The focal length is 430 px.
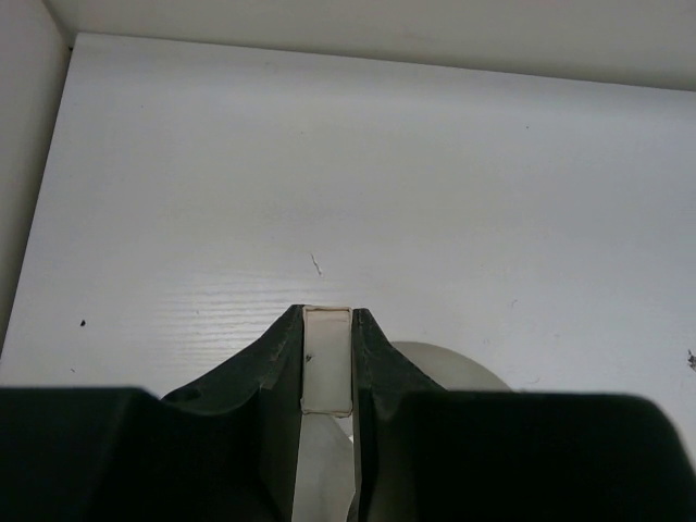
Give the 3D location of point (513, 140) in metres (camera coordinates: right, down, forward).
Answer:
(0.145, -0.108, 0.359)

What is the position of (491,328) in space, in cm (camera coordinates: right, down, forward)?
(10.5, 4.4, 30.4)

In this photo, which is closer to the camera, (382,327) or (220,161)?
(382,327)

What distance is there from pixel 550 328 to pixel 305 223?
0.20 meters

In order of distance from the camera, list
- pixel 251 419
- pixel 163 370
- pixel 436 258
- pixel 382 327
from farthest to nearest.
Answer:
pixel 436 258 → pixel 382 327 → pixel 163 370 → pixel 251 419

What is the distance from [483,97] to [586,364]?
235 millimetres

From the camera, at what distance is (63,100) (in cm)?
31.6

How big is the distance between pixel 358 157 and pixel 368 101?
55 millimetres

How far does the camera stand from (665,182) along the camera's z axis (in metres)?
0.37

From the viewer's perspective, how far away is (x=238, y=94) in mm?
338

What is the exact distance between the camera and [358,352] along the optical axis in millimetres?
104

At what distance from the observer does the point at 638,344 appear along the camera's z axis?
0.31 m

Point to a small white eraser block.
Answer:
[325, 364]

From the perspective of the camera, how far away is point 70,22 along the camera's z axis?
33.0cm

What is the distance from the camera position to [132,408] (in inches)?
1.38

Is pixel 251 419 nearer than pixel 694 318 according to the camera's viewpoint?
Yes

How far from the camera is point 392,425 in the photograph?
0.04m

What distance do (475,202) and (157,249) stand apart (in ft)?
0.79
